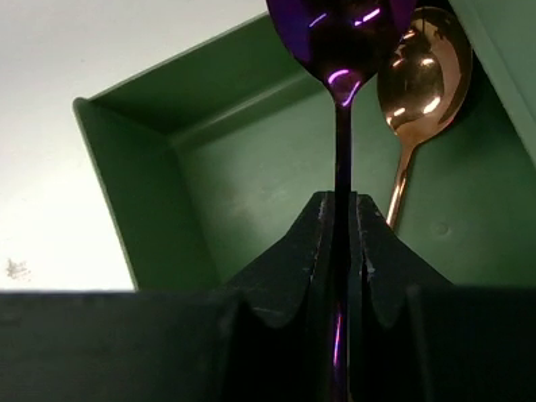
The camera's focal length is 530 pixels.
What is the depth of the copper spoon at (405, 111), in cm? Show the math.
Physical span ~ 2.8 cm
Endpoints: (378, 96), (442, 131)
Apparent span = sqrt((442 - 378)**2 + (131 - 96)**2) = 73 px
Distance from the camera = focal length * physical span / apparent span = 530 * 2.8 / 73 = 20.3 cm
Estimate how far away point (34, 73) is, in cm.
42.5
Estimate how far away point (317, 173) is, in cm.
23.5
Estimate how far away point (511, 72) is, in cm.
16.1
